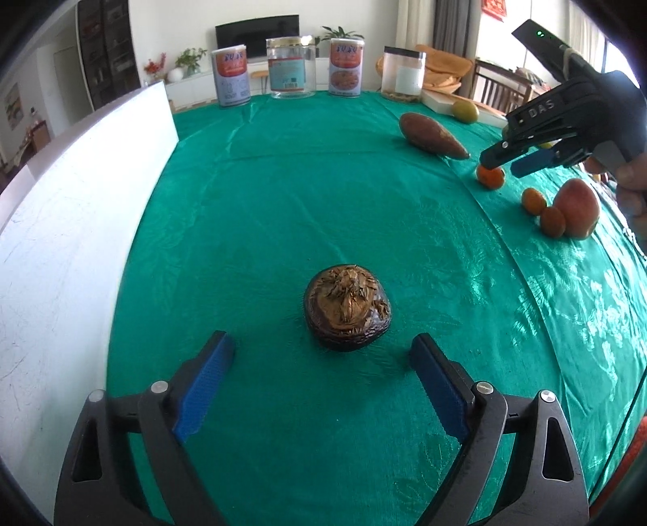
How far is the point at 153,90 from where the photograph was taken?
0.584 feet

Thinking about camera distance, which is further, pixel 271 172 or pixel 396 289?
pixel 271 172

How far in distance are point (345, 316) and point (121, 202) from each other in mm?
189

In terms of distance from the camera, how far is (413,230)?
166mm

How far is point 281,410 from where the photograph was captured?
98mm

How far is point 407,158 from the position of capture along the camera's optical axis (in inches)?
9.18

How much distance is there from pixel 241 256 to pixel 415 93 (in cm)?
46.5

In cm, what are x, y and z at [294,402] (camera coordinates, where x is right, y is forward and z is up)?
(-1.2, 10.0, -6.0)

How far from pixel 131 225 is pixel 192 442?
16.8 cm

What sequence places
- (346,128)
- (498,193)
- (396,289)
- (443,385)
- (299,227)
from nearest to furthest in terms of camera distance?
(443,385) → (396,289) → (299,227) → (498,193) → (346,128)

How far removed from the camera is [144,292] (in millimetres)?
133

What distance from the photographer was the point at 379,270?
5.71 inches

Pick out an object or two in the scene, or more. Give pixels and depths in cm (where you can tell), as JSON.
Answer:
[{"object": "green tablecloth", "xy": [283, 194], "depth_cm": 19.0}, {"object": "dark brown round fruit", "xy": [347, 308], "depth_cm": 10.3}, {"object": "red fruit", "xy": [576, 213]}, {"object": "white board", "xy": [81, 211]}]

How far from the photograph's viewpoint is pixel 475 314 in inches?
4.93

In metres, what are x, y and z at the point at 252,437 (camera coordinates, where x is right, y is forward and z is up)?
(-0.030, 0.089, -0.075)

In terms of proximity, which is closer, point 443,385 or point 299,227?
point 443,385

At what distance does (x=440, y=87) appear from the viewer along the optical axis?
1273 mm

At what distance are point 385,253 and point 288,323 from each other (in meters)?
0.074
